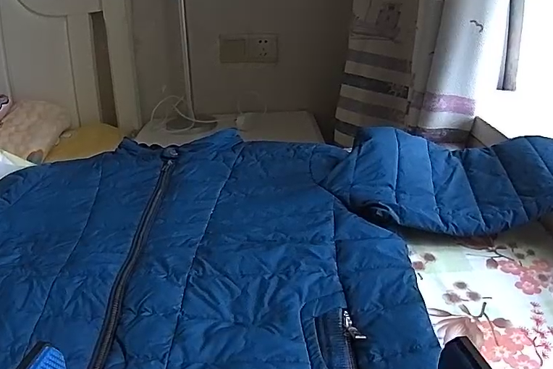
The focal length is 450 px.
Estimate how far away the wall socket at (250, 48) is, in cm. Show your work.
Real size ≈ 17.3 cm
Edges: (218, 48), (277, 48)
Size in the image = 277 - 218 = 59 px
Distance = focal length × real size / size in the image = 450 × 17.3 / 59 = 131.9 cm
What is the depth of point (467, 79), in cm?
59.9
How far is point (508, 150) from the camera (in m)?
0.508
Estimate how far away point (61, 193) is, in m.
0.550
